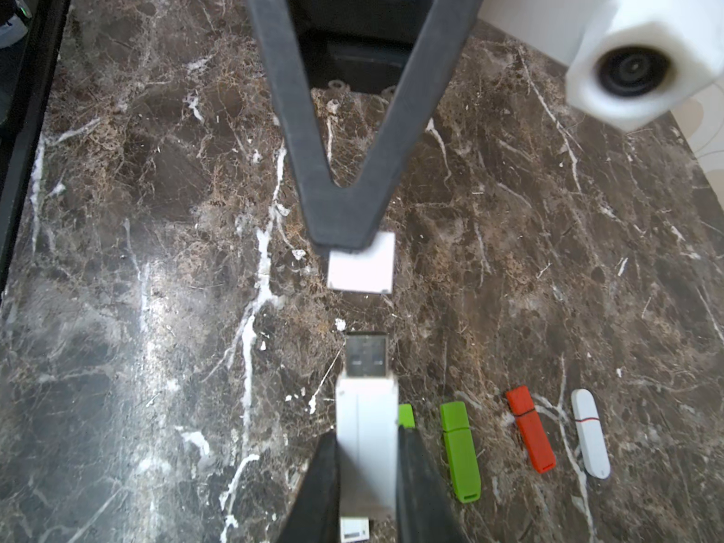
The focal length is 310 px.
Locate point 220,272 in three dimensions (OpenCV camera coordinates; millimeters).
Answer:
(-107, 1, 239)

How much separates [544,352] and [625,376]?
0.268 feet

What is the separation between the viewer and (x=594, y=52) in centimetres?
9.3

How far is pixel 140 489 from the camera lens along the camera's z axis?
0.624 feet

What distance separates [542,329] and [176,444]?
29.2cm

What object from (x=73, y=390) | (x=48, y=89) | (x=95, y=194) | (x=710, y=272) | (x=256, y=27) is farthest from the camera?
(x=710, y=272)

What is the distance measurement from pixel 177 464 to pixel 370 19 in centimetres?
24.0

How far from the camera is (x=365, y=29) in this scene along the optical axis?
8.8 centimetres

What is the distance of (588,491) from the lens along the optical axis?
23.5 cm

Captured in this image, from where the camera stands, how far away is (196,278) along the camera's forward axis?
0.235 m

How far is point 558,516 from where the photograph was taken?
226 mm

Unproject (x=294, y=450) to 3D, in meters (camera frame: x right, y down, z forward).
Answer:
(-0.045, 0.112, 0.210)

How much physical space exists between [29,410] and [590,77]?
0.323 metres

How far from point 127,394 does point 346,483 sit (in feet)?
0.618

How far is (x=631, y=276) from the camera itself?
311mm

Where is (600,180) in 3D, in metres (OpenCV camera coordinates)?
(0.272, -0.096, 0.346)

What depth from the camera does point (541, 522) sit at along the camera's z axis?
0.223 m

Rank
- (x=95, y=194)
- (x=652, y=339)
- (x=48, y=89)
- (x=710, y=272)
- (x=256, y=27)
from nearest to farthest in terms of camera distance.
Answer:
1. (x=256, y=27)
2. (x=95, y=194)
3. (x=48, y=89)
4. (x=652, y=339)
5. (x=710, y=272)

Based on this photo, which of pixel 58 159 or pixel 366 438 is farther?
pixel 58 159

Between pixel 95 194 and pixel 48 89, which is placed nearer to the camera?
pixel 95 194

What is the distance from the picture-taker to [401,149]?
0.264 feet

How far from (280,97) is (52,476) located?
0.244 m

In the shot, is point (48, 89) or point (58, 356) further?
point (48, 89)
